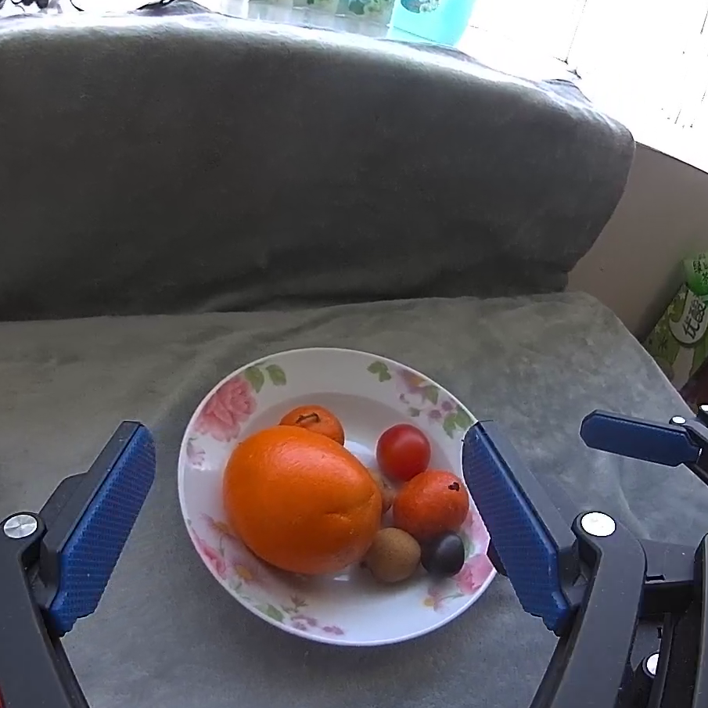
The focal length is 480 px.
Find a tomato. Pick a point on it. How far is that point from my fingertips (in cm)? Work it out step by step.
Where the fingertips would meet: pixel (308, 424), depth ≈ 13.1 cm
Tomato: pixel (403, 451), depth ≈ 25.1 cm
Forward = object depth - fingertip depth = 25.1 - 13.1 = 12.0 cm
Right of the fingertips ≈ 5.2 cm
Down from the fingertips ≈ 4.8 cm
Straight-line distance = √(forward² + right² + down²) = √(12.0² + 5.2² + 4.8²) = 13.9 cm
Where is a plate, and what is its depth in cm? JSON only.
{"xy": [372, 394], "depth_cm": 29.1}
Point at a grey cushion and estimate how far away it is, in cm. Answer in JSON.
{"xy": [416, 698], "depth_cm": 16.2}
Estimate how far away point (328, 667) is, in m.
0.17
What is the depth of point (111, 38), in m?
0.23
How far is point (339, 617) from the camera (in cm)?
17.8
